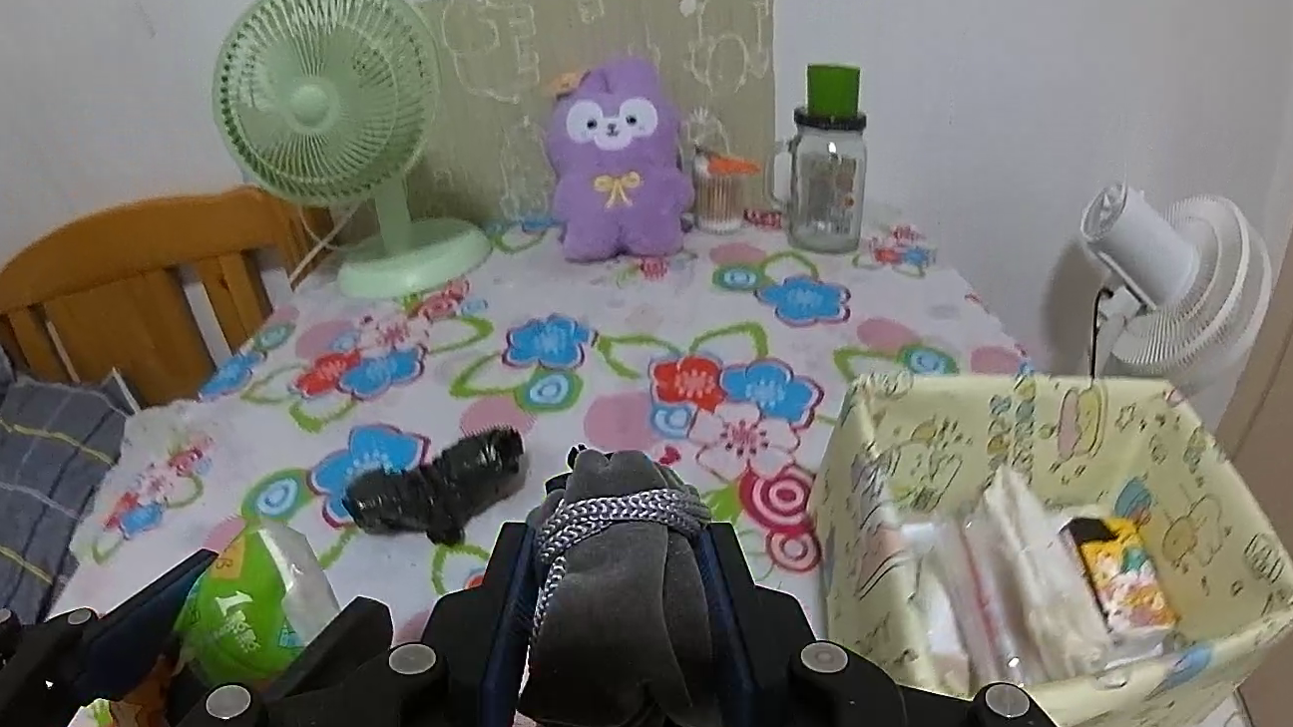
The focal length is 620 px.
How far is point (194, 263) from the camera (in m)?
0.723
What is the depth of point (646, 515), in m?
0.108
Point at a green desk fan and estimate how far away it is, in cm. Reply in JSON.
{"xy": [329, 66], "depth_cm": 40.9}
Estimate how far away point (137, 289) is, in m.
0.738
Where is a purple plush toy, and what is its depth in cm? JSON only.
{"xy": [623, 191], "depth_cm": 56.5}
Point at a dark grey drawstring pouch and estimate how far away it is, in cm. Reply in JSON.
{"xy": [623, 655], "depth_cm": 9.1}
